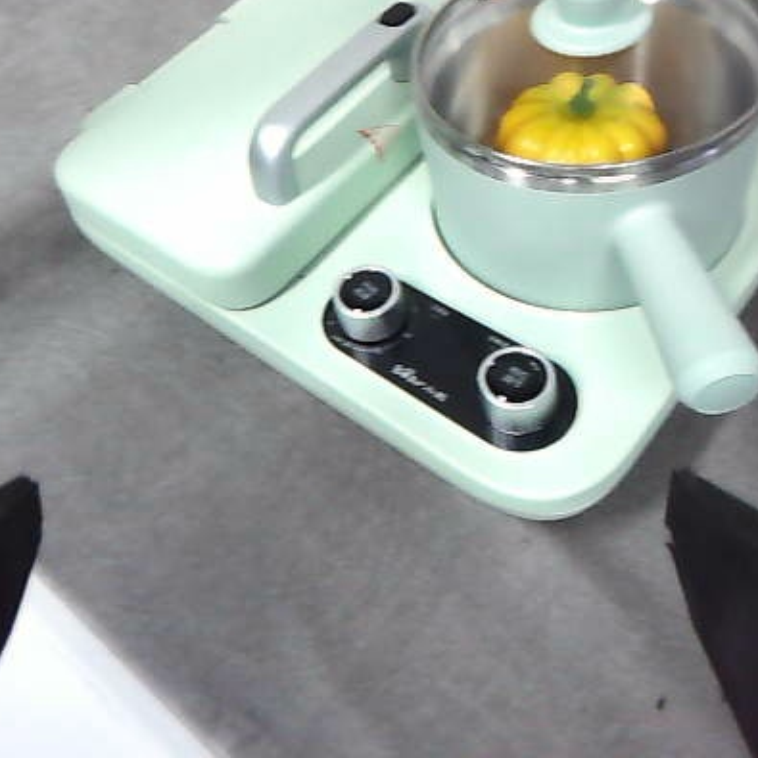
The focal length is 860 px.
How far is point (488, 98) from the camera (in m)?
0.42
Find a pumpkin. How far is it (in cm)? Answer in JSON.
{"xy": [570, 119], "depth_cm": 41.3}
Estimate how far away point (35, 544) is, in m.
0.12
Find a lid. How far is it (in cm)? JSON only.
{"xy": [561, 20], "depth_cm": 35.9}
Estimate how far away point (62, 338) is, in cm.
52.6
